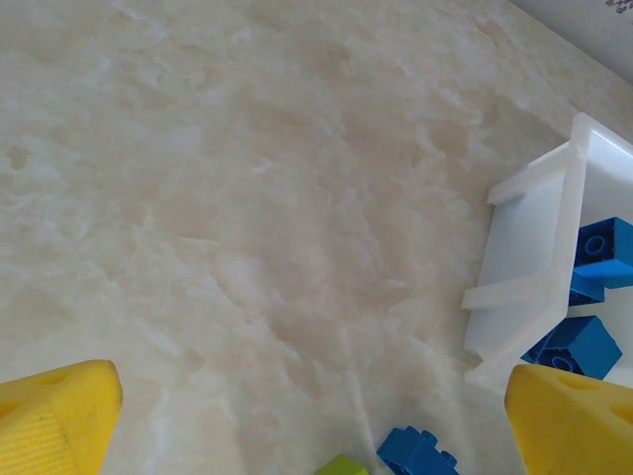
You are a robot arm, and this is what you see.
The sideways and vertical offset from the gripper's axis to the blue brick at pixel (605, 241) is 19.0 cm to the right and 3.8 cm down.
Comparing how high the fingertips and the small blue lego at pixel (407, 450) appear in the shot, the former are higher.
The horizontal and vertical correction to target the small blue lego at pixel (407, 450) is 5.2 cm to the right and 12.1 cm down.
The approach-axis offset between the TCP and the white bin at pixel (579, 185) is 15.2 cm.
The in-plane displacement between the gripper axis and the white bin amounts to 15.8 cm to the right and 0.1 cm up.
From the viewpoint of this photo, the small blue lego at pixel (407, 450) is 20.8 cm away.
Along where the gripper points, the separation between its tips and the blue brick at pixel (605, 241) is 15.6 cm.
